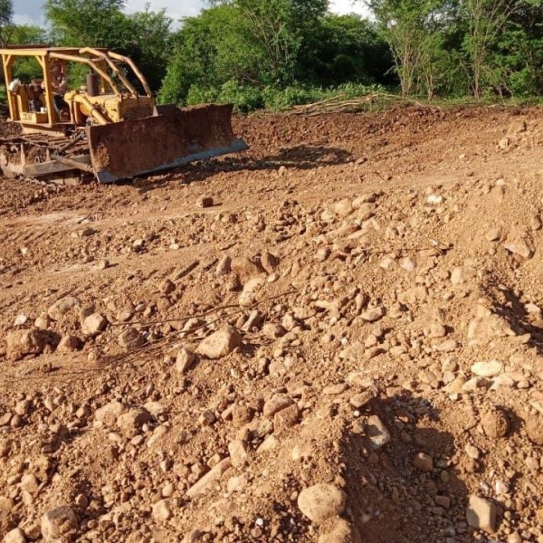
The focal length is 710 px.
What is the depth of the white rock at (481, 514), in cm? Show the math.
Opposite edges: (481, 497), (481, 530)
Actual size ≈ 14.9 cm
Size in the image = 530 − 497 = 33 px
Depth = focal length × actual size / size in the image = 710 × 14.9 / 33 = 320.6 cm
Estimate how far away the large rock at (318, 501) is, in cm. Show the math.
Opposite edges: (297, 502), (346, 502)
Actual size ≈ 20.8 cm
Size in the image = 346 − 297 = 49 px
Depth = focal length × actual size / size in the image = 710 × 20.8 / 49 = 301.4 cm
